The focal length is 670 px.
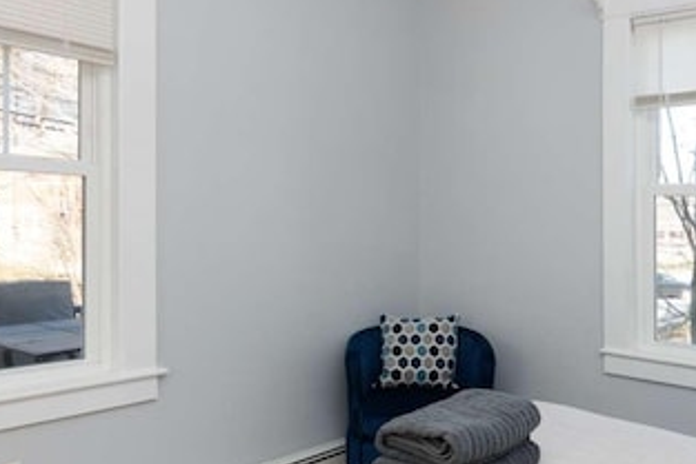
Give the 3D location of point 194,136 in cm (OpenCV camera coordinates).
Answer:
(-57, -36, 283)

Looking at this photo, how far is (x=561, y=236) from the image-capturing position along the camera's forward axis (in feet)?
10.2

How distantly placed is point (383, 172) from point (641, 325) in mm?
1507

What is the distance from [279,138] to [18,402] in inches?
55.0

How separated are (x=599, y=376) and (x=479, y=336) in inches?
23.8

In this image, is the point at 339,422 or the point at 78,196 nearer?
the point at 78,196

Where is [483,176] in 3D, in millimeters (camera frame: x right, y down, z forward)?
(710, -286, 3433)

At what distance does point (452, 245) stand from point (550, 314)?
0.68m

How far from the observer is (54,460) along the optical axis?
2.49m

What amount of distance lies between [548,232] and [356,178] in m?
0.98

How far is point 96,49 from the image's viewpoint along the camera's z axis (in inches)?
103

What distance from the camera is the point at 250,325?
9.82 feet

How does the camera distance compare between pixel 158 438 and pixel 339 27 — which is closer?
pixel 158 438

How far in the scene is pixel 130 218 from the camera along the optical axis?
265cm

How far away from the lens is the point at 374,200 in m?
3.49

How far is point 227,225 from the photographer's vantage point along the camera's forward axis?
2.93 m

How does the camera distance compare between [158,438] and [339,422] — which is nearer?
[158,438]

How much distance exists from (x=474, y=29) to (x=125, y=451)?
250 centimetres

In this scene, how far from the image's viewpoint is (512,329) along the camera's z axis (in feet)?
10.8

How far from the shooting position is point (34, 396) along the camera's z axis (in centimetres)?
243

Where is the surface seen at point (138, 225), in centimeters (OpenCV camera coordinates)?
(-73, -2, 267)
